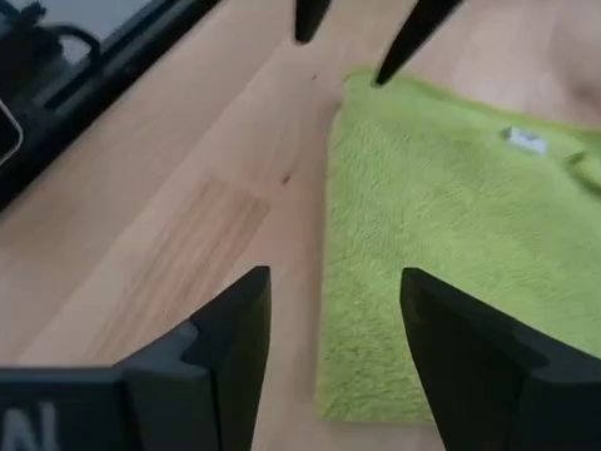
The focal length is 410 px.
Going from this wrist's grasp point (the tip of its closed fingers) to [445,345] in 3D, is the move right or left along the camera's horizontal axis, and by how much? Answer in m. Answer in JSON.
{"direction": "right", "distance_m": 0.020}

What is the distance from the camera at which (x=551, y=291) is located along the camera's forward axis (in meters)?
0.177

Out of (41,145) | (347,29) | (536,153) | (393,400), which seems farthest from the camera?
(347,29)

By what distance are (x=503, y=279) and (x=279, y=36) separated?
0.568 feet

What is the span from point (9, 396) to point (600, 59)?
1.150 feet

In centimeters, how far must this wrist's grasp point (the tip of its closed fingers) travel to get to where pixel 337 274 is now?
5.6

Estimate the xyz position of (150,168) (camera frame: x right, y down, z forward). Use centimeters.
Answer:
(-6.7, -2.6, 18.2)

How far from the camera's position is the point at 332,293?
162mm

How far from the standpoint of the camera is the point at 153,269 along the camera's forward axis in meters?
0.163

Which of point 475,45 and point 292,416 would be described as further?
point 475,45

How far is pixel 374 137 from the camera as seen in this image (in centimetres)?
19.9

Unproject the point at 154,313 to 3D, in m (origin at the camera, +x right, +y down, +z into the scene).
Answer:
(-0.056, 0.034, 0.156)

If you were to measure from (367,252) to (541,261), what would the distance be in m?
0.081

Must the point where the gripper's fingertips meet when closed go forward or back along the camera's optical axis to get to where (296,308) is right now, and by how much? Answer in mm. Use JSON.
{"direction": "forward", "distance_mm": 57}

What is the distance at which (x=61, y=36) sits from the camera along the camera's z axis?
7.77 inches

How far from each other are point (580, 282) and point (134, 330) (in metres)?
0.190

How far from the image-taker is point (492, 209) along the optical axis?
0.191 metres

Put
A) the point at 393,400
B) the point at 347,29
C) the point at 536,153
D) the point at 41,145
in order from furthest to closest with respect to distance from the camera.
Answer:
the point at 347,29 > the point at 536,153 > the point at 41,145 > the point at 393,400

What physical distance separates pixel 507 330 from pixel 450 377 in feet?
0.045

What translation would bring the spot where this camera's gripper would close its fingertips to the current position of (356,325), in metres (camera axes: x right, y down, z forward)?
(0.013, 0.019, 0.048)

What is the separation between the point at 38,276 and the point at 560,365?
0.168m

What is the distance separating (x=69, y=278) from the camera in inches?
6.13

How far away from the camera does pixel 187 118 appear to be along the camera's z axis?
19.7 cm

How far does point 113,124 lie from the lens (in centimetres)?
18.8

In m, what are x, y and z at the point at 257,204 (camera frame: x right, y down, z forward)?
(-0.019, -0.009, 0.183)

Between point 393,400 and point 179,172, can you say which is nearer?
point 393,400

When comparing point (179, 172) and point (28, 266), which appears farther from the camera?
point (179, 172)
